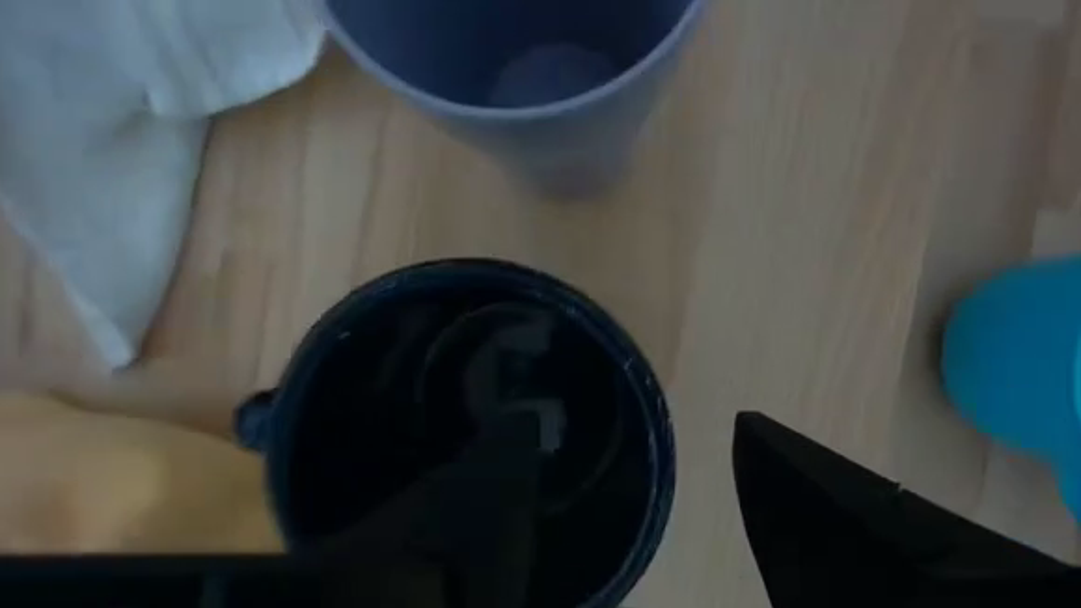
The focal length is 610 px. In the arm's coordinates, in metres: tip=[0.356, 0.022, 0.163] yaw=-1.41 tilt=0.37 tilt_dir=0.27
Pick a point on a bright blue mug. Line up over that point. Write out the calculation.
Bright blue mug: at (1063, 355)
Where the gripper would land: (641, 419)
Gap right in the picture ≈ 0.140 m
Gap up in the picture ≈ 0.016 m
Picture right, in the arm's axes = (cos(yaw), sin(yaw)) = (cos(-1.41), sin(-1.41)) = (0.160, -0.987)
Picture up, in the arm's axes = (-sin(yaw), cos(yaw)) = (0.987, 0.160)
Move = gap right × picture right + gap up × picture up = 0.140 × (0.160, -0.987) + 0.016 × (0.987, 0.160) = (0.038, -0.136) m
Goal = tip + move = (0.356, 0.022) + (0.038, -0.136) = (0.394, -0.114) m
Length of the move = √(0.038² + (-0.136)²) = 0.141 m
Lined up already (within 0.02 m)? 0.141 ≥ 0.02, so no
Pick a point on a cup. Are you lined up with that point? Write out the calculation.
Cup: at (533, 73)
Where the gripper would land: (641, 419)
Gap right in the picture ≈ -0.039 m
Gap up in the picture ≈ 0.127 m
Picture right, in the arm's axes = (cos(yaw), sin(yaw)) = (cos(-1.41), sin(-1.41)) = (0.160, -0.987)
Picture up, in the arm's axes = (-sin(yaw), cos(yaw)) = (0.987, 0.160)
Move = gap right × picture right + gap up × picture up = -0.039 × (0.160, -0.987) + 0.127 × (0.987, 0.160) = (0.119, 0.059) m
Goal = tip + move = (0.356, 0.022) + (0.119, 0.059) = (0.475, 0.081) m
Length of the move = √(0.119² + 0.059²) = 0.133 m
Lined up (within 0.02 m)? 0.133 ≥ 0.02, so no
